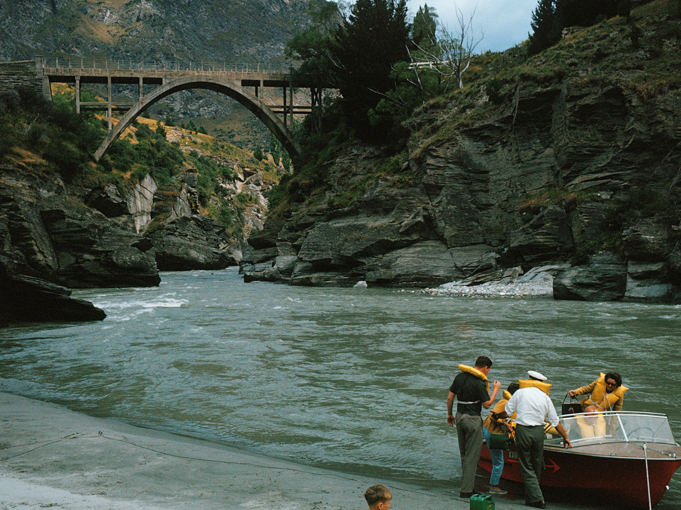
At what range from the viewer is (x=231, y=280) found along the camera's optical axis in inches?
1796

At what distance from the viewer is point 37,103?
49.5m

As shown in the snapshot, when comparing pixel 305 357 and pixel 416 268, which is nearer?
pixel 305 357

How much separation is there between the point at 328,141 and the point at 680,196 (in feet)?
112

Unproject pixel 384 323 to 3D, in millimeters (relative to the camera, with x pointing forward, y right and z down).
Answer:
(21028, 1610, 2500)

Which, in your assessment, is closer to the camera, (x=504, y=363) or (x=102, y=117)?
(x=504, y=363)

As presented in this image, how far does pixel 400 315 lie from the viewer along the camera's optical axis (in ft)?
74.6

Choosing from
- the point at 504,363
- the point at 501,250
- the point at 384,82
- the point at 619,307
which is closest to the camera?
the point at 504,363

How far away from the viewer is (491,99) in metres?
37.7

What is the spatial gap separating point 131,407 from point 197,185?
71939 millimetres

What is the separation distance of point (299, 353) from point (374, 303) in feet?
37.7

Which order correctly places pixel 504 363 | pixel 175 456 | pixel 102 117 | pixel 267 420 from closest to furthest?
pixel 175 456 → pixel 267 420 → pixel 504 363 → pixel 102 117

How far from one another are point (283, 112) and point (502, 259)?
32.8 metres

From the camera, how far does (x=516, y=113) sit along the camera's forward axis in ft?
116

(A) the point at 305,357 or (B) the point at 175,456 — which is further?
(A) the point at 305,357

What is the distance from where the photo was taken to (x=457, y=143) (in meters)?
37.2

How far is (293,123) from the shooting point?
60145 millimetres

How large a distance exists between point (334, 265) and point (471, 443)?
3297 cm

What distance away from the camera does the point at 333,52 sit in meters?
52.9

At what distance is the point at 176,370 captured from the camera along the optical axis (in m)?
14.5

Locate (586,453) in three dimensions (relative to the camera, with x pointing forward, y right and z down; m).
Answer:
(6.44, 2.82, 2.27)

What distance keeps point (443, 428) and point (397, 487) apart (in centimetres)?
260

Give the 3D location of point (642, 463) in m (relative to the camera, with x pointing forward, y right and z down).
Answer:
(6.19, 3.34, 2.30)
